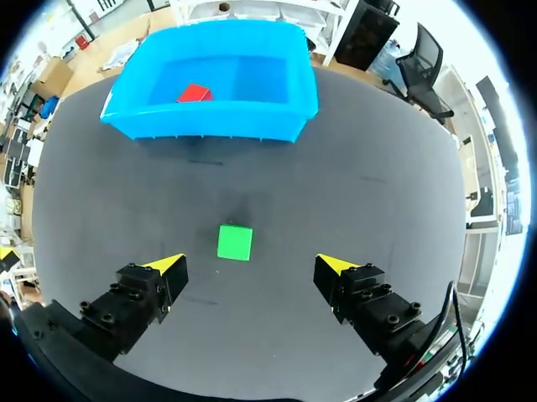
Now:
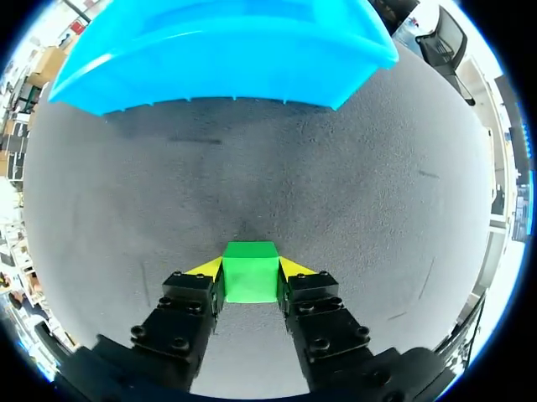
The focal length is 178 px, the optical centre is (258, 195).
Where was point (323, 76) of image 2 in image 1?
[282, 122]
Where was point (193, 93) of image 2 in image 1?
[205, 133]
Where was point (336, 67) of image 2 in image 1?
[288, 117]
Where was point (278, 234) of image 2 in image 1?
[259, 222]
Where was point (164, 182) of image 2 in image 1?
[184, 188]
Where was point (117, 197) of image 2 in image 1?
[145, 198]
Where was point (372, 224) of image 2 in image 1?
[326, 216]
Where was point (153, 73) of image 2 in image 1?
[183, 117]
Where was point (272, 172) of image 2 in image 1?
[254, 182]
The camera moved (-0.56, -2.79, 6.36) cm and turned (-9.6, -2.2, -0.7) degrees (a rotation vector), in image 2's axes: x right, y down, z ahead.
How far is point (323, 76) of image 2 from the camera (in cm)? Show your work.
Same point in image 1: (282, 122)
Lens distortion: too large to triangulate
Estimated depth ≈ 7.3 cm
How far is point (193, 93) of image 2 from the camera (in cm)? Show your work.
Same point in image 1: (205, 133)
Lens distortion: too large to triangulate
Estimated depth ≈ 10.0 cm
